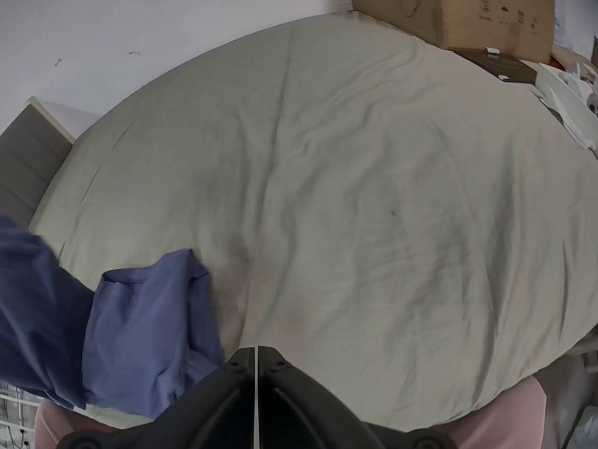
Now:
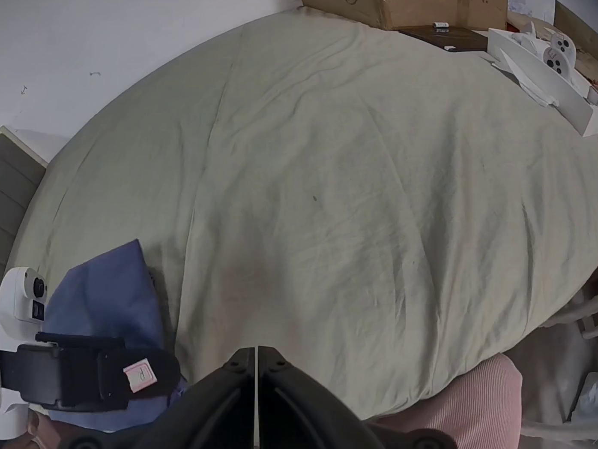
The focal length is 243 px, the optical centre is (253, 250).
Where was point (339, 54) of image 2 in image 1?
[401, 67]
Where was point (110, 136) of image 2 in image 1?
[152, 117]
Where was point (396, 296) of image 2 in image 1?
[464, 316]
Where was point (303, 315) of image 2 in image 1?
[382, 328]
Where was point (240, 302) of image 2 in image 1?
[318, 311]
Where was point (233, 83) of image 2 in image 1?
[293, 80]
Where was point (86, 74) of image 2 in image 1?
[125, 53]
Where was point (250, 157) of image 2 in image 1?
[323, 160]
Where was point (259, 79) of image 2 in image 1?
[322, 80]
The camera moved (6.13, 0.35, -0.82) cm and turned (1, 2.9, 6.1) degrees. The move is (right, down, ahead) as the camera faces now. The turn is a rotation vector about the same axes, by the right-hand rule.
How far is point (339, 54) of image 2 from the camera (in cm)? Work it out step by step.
Same point in image 1: (401, 67)
Lens distortion: too large to triangulate
Estimated depth ≈ 33.6 cm
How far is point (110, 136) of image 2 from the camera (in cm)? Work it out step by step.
Same point in image 1: (152, 117)
Lens distortion: too large to triangulate
Estimated depth ≈ 56.0 cm
